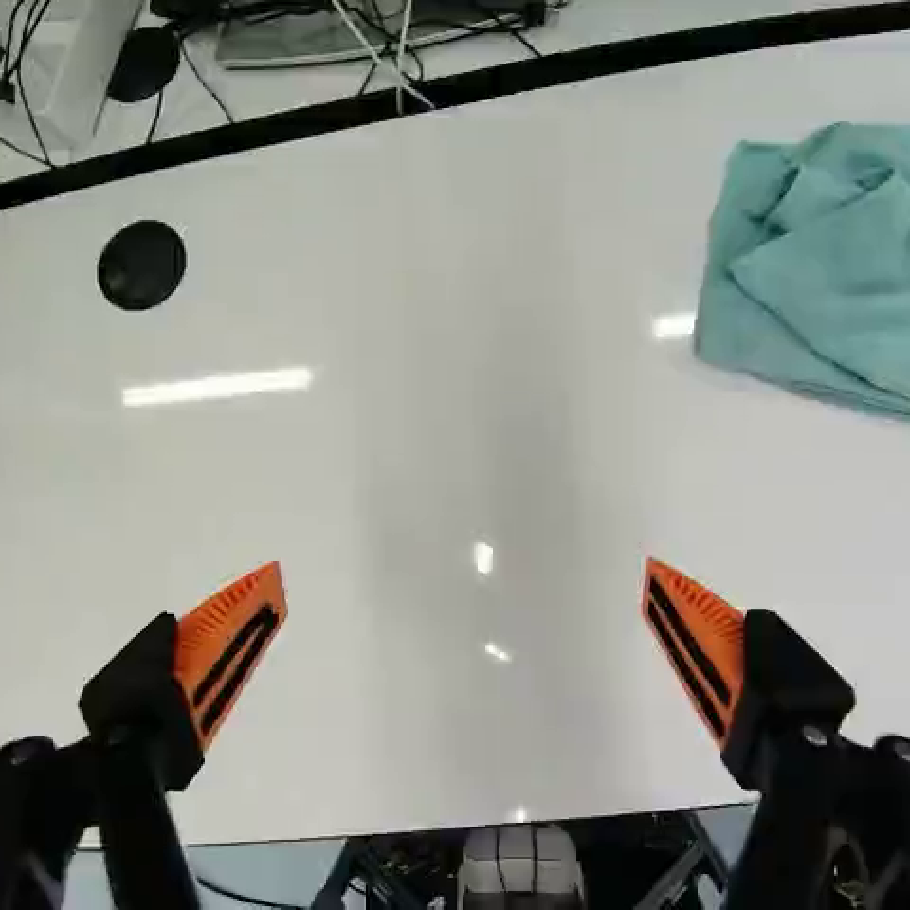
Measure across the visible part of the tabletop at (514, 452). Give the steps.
Actual size ≈ 58.6 cm
Edge pixels: (486, 104), (545, 817)
Size in pixels = √((545 - 486)² + (817 - 104)²) = 715 px
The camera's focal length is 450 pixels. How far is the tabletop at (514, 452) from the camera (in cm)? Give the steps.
Depth = focal length × actual size / size in pixels = 450 × 58.6 / 715 = 36.9 cm
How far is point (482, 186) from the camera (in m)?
0.394
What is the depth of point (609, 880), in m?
0.658
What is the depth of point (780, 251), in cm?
32.9
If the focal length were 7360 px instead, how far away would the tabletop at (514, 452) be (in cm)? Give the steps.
Depth = focal length × actual size / size in pixels = 7360 × 58.6 / 715 = 603.2 cm
